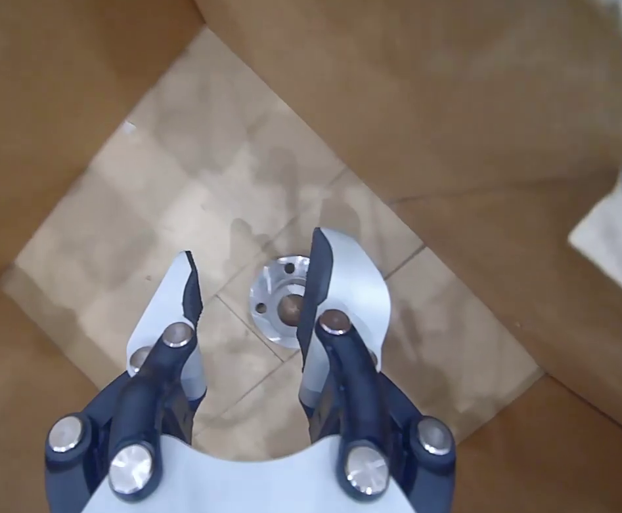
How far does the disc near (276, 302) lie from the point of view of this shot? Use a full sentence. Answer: Relative to the camera, the disc near (276, 302) sits at a depth of 18.6 centimetres.
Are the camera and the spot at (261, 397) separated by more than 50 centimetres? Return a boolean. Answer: false
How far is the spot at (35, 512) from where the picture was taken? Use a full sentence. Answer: Seen from the camera, the spot at (35, 512) lies at a depth of 13.4 centimetres.
